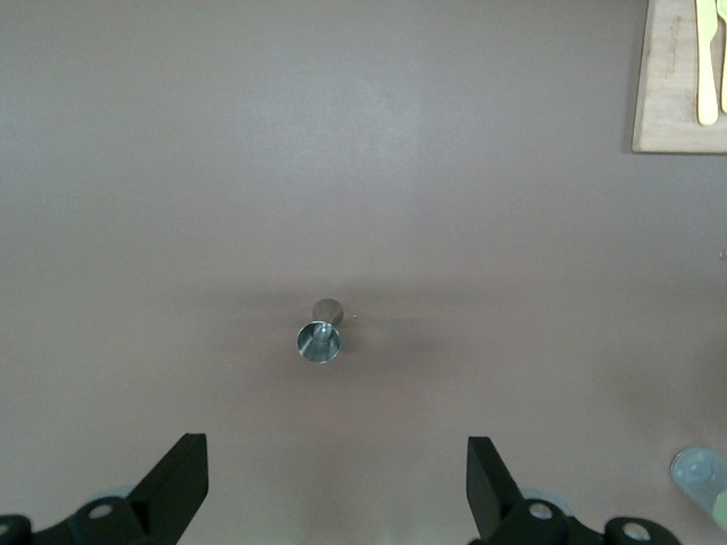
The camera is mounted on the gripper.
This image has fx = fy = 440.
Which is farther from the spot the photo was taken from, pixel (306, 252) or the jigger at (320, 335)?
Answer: Pixel (306, 252).
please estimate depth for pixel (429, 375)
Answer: 61.0 cm.
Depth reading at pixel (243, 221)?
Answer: 56.7 cm.
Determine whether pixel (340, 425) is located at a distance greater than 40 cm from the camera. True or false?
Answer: True.
